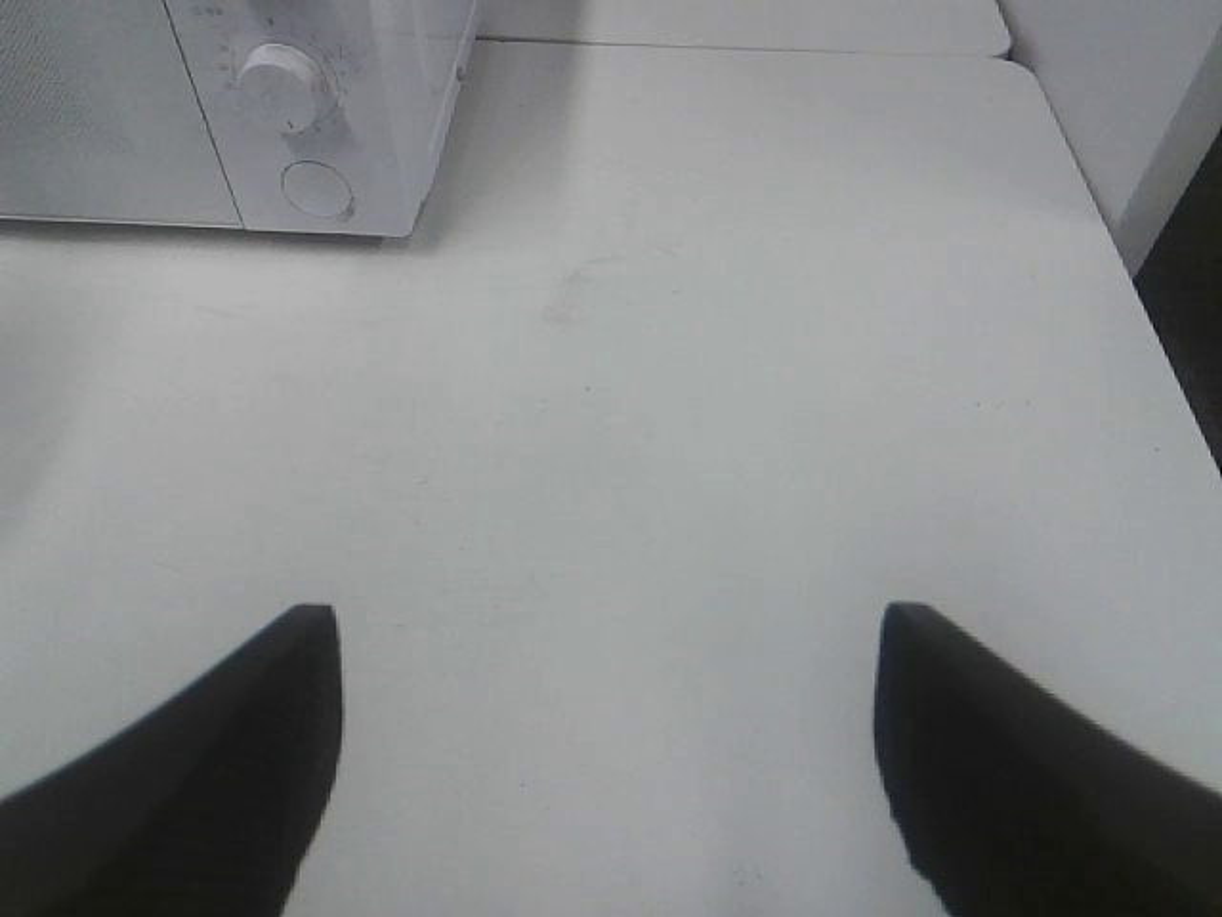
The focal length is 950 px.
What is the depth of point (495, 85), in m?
0.646
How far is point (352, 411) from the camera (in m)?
0.461
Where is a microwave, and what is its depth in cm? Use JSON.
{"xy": [281, 115], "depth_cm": 44.8}
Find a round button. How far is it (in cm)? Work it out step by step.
Position in the image: (316, 190)
Endpoints: (283, 189), (350, 189)
Apparent size = 350 − 283 = 67 px
True size ≈ 3.5 cm
Depth = focal length × true size ÷ apparent size = 950 × 3.5 ÷ 67 = 49.6 cm
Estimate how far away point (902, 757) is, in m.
0.111
